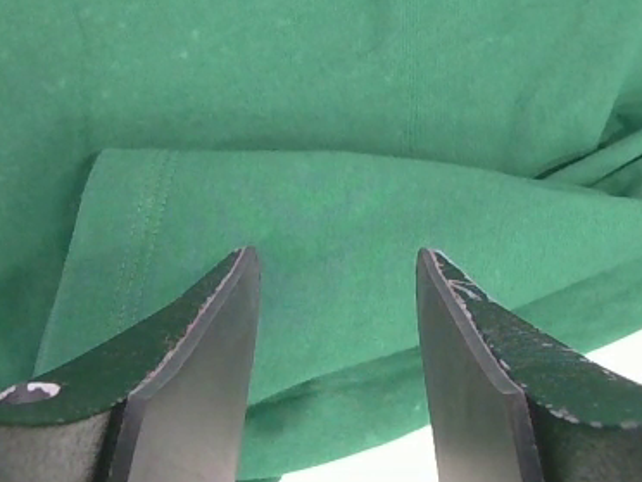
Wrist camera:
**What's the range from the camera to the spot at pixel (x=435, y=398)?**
I'd estimate 12.5 cm.

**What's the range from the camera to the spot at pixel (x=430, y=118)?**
I'd estimate 25.6 cm.

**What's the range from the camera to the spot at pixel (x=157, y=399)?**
I'd estimate 7.6 cm.

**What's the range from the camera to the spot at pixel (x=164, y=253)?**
I'd estimate 19.9 cm.

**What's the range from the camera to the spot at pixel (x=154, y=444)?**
I'd estimate 7.5 cm.

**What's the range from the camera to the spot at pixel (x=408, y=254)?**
I'd estimate 22.0 cm.

